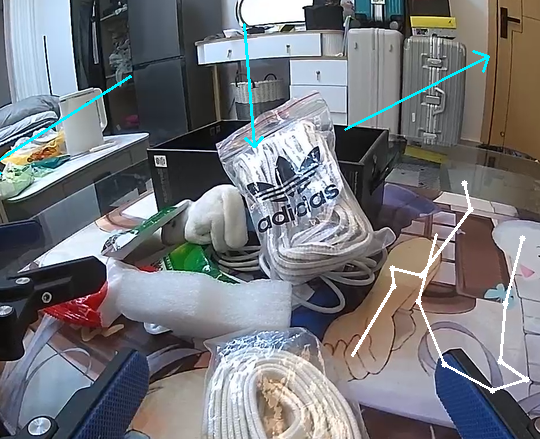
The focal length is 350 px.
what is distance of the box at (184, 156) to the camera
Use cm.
25.8 cm.
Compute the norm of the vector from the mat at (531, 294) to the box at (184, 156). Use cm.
~27.5 cm
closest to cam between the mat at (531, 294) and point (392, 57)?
The mat at (531, 294), I think.
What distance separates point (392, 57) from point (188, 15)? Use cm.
Close to 137.7 cm.
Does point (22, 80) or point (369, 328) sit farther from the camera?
I think point (22, 80).
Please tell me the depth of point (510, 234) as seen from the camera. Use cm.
26.5 cm.
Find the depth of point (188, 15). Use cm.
205.3 cm from the camera.
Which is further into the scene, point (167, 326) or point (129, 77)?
I'd go with point (129, 77).
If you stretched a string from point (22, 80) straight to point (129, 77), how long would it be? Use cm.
Best guess: 152.0 cm.
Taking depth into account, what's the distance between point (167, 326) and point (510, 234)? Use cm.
That's roughly 29.2 cm.
